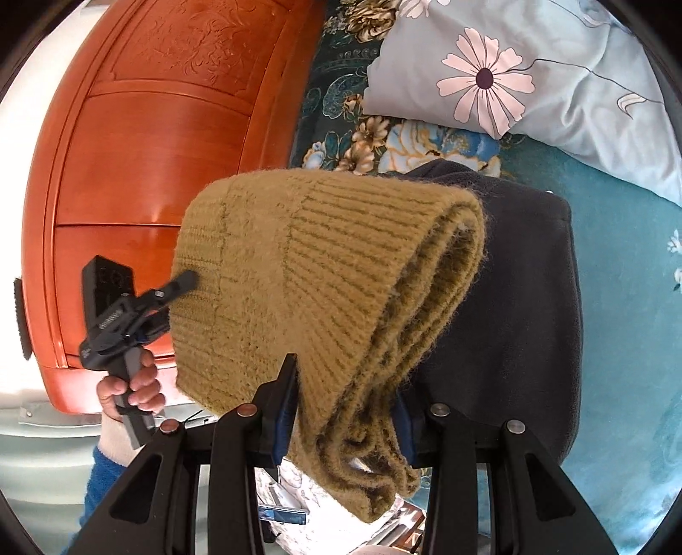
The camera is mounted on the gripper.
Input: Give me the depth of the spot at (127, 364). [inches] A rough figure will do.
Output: 7 in
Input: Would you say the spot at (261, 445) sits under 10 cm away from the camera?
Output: yep
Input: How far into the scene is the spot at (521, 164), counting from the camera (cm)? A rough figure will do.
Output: 25 cm
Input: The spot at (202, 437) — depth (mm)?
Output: 67 mm
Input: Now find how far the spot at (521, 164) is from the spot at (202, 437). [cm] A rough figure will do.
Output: 40 cm
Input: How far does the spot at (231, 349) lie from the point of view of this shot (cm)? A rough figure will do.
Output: 16 cm
